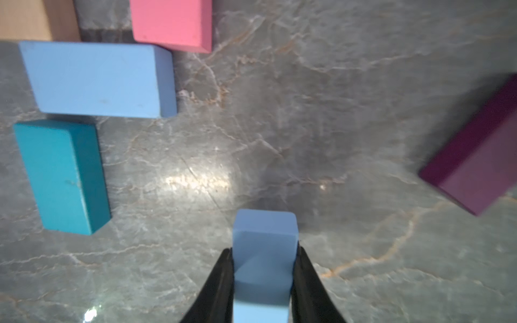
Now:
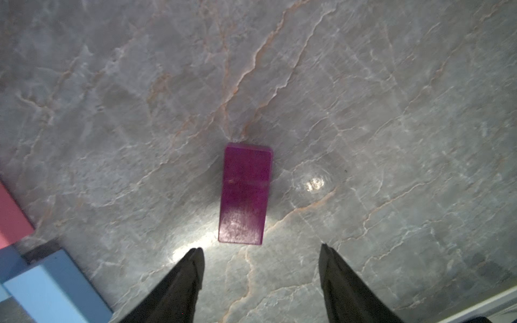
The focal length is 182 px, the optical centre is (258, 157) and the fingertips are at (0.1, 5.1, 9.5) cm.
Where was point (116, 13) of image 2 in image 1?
out of view
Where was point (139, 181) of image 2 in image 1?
[375, 61]
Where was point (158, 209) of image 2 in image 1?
[368, 109]
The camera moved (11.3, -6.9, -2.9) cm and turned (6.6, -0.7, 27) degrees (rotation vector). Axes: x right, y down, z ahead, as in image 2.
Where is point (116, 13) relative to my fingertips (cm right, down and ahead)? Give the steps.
Match in image 1: out of view, so can't triangulate
Depth ≈ 10.2 cm
Right of the camera ≈ -8.0 cm
Down from the camera ≈ -7.6 cm
From the fingertips = (right, down, depth) − fingertips = (-8.0, -7.6, 10.2) − (0.1, 5.1, 9.5) = (-8.1, -12.7, 0.7) cm
If I closed now, would that point be between the fingertips? no
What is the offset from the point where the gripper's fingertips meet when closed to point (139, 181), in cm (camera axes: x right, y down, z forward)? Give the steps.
Match in image 1: (375, 61)
Lens distortion: small
Corrected for the turn = (375, 61) rotated by (-6.6, 0.7, -27) degrees = (322, 46)
Disparity in x = 322 − 139 = 183 px
Pixels from centre = 322 − 258 = 64 px
Depth = (focal length × move right − pixels from centre × move ahead) / disparity = (182 × 11.3 − 64 × (-2.9)) / 183 = (2056.6 − (-185.6)) / 183 = 2242.2 / 183 = 12.3 cm
Right of the camera = (x − centre x) × depth / focal length = (139 − 258) × 12.3 / 182 = -8.0 cm
Down from the camera = (y − centre y) × depth / focal length = (181 − 157) × 12.3 / 182 = 1.6 cm
From the fingertips = (right, down, depth) − fingertips = (-8.0, 1.6, 12.3) − (0.1, 5.1, 9.5) = (-8.1, -3.5, 2.8) cm
If I closed now, would that point be between the fingertips? no
